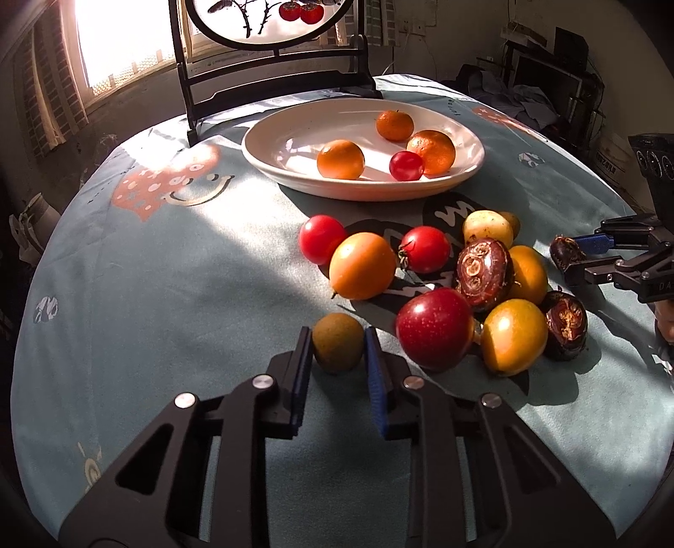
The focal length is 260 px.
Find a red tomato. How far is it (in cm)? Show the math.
Pixel: (321, 235)
Edge pixels: (306, 257), (333, 218)
Size in pixels = √((333 − 306)² + (257 − 218)²) = 47 px
Actual size ≈ 3.0 cm
Distance from the camera = focal length × actual size ÷ size in pixels = 260 × 3.0 ÷ 47 = 16.6 cm
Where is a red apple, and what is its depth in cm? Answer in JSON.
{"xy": [434, 324], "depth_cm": 10.4}
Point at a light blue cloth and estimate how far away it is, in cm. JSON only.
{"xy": [153, 299], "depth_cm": 14.6}
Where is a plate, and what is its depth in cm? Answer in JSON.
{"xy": [284, 143], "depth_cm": 27.2}
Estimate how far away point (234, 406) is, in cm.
6.4
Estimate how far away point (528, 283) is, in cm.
11.7
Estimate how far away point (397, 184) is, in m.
0.163
